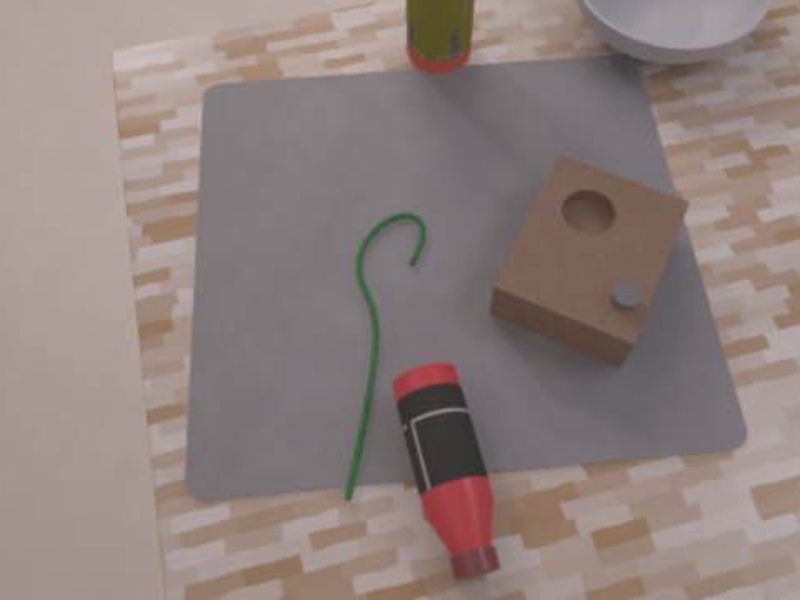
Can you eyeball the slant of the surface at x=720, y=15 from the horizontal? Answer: 26 deg.
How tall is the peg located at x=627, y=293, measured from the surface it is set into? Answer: 0.4 inches.
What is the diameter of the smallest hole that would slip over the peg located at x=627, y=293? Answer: 0.8 inches.
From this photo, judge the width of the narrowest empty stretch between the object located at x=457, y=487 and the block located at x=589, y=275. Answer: 2.4 inches.
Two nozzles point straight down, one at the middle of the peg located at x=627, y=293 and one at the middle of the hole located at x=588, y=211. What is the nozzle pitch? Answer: 3.0 inches.
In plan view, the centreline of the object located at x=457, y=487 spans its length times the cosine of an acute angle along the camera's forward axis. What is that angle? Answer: 11 deg.
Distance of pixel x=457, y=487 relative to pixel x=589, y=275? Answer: 7.1 inches.
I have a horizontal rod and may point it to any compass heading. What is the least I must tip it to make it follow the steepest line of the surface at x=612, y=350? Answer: 90 deg.
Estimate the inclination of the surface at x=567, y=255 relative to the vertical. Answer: 90 deg.
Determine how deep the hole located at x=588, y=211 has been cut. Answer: 0.5 inches.
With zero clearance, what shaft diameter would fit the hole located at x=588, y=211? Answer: 1.6 inches.
